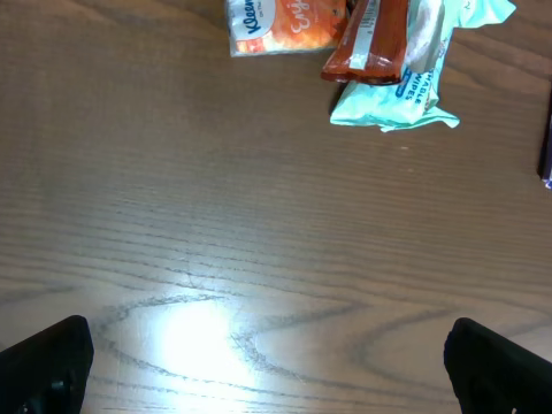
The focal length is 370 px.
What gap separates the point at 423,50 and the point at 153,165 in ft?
0.625

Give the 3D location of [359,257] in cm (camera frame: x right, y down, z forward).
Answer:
(6.5, 3.9, 29.6)

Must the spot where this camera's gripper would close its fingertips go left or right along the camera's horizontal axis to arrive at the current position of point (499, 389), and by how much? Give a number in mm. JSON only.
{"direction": "right", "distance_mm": 49}

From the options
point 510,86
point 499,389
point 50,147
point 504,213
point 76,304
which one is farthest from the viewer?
point 504,213

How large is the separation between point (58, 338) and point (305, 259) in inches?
8.55

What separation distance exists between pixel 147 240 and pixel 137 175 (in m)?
0.048

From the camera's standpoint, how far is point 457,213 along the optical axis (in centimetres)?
30.3

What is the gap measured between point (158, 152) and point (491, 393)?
23.0cm

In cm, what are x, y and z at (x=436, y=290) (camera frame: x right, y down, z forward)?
(13.4, 7.0, 31.4)

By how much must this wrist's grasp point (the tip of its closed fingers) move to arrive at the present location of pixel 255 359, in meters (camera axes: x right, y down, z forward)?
(-0.013, 0.088, 0.204)

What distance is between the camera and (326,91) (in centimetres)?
26.7

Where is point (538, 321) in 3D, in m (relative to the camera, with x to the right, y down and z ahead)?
(0.235, 0.103, 0.337)

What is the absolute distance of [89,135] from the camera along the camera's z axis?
24.6 cm

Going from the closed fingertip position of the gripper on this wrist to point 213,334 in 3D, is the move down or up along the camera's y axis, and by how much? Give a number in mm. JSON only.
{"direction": "down", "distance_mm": 65}

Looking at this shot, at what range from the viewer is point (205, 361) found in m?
0.292

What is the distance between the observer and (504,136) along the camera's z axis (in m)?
0.296

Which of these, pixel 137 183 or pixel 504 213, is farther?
pixel 504 213

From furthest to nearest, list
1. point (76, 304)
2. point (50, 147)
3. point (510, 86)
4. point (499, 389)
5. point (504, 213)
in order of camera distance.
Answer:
point (504, 213)
point (510, 86)
point (76, 304)
point (50, 147)
point (499, 389)

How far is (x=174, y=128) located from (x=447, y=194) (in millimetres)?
215

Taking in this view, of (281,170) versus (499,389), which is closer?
(499,389)

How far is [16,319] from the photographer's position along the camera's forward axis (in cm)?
26.2

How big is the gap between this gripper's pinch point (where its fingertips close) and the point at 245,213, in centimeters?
18.3

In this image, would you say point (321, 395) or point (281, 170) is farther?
point (321, 395)

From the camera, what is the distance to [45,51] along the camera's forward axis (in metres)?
0.232

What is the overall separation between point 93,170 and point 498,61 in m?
0.306

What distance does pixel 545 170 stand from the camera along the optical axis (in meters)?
0.298

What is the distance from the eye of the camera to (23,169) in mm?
244
